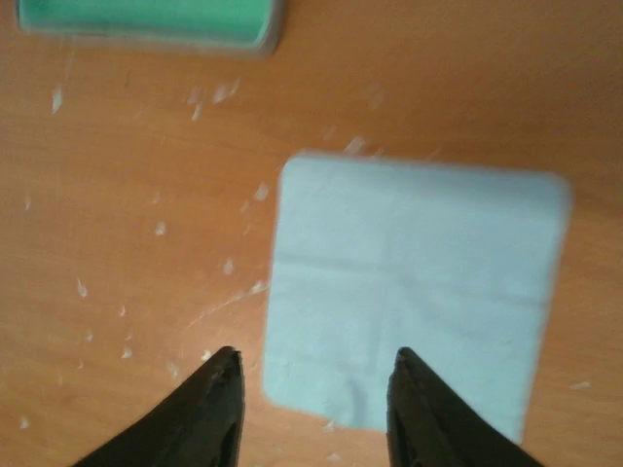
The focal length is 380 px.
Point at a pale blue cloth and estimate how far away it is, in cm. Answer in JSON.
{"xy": [431, 258], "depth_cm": 18.6}
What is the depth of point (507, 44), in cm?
17.1
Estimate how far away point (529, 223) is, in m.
0.17
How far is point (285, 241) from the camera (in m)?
0.20
